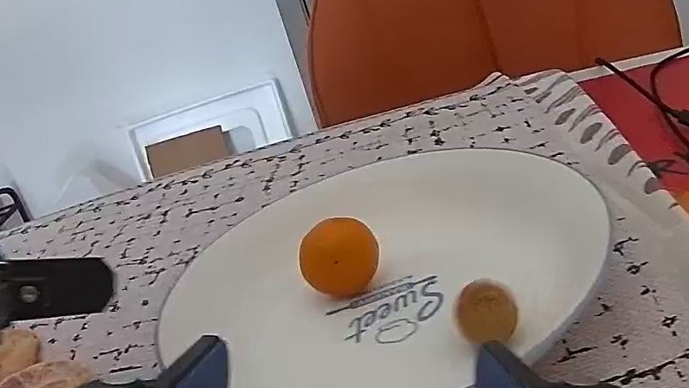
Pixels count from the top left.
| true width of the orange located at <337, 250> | 1.5 inches. |
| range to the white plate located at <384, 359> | 10.6 inches. |
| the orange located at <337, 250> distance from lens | 12.1 inches. |
